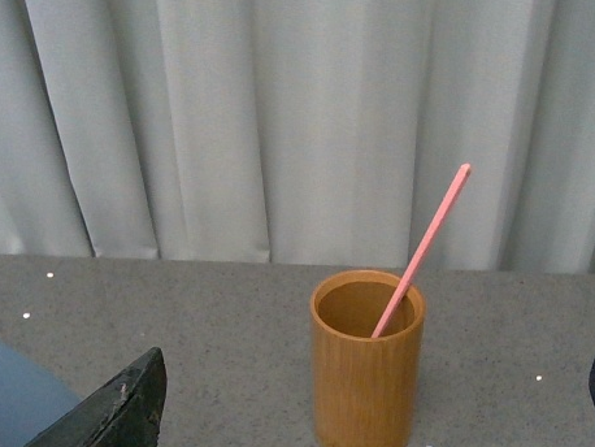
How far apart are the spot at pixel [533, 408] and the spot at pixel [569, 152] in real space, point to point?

301 mm

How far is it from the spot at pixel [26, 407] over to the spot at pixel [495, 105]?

490 mm

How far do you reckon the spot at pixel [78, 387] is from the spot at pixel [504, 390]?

385 mm

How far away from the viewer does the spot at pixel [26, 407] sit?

318 mm

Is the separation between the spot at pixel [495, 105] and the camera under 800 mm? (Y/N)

Y

